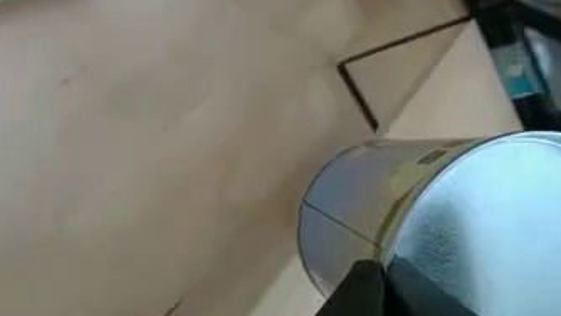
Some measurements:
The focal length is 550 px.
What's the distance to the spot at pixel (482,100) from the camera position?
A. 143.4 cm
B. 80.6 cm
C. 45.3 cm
C. 45.3 cm

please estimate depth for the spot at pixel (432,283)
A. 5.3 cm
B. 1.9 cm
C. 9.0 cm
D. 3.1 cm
C. 9.0 cm

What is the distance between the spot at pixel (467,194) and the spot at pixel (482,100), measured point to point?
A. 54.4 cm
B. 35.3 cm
B. 35.3 cm

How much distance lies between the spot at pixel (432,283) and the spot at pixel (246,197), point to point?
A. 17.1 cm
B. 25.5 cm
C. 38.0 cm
C. 38.0 cm

